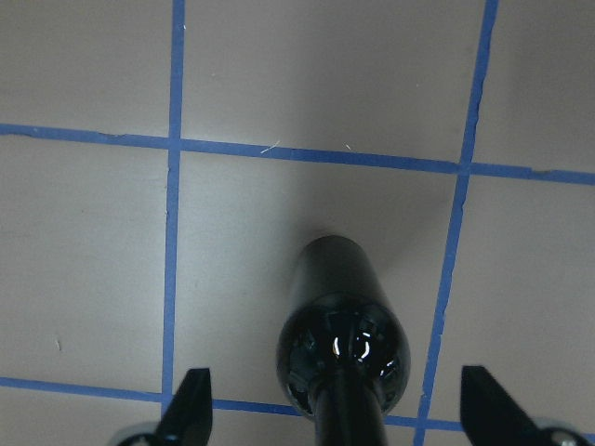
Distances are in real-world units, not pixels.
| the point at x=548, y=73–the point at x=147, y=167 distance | 33.2 cm. |
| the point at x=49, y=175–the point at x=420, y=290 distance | 33.5 cm. |
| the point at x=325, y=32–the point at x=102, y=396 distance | 38.5 cm. |
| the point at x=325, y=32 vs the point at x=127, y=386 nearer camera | The point at x=325, y=32. |
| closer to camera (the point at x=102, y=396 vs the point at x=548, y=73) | The point at x=548, y=73. |
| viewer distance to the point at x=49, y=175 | 36.8 cm. |
